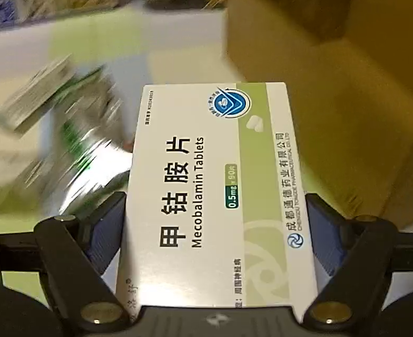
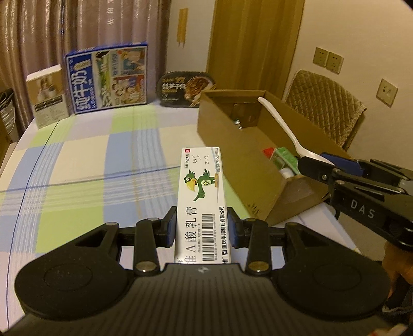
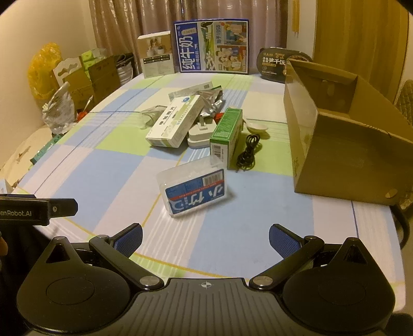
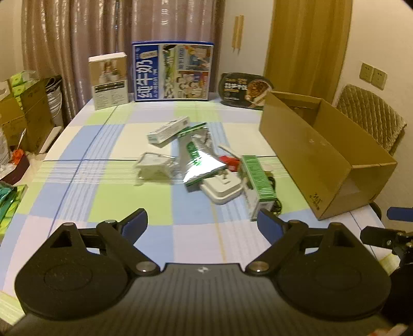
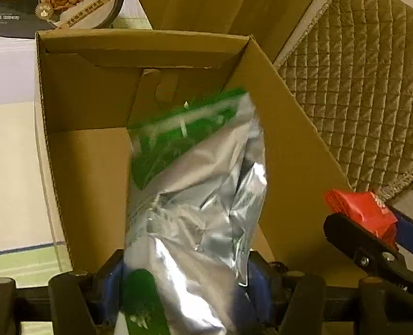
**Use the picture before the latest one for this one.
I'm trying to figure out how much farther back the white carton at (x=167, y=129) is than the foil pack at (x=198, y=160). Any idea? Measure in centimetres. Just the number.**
9.2

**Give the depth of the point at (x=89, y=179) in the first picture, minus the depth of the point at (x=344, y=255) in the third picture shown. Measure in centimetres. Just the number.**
27.3

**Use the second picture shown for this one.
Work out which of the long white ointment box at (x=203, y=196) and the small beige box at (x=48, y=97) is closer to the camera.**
long white ointment box

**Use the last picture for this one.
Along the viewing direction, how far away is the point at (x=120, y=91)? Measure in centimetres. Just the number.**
33.4

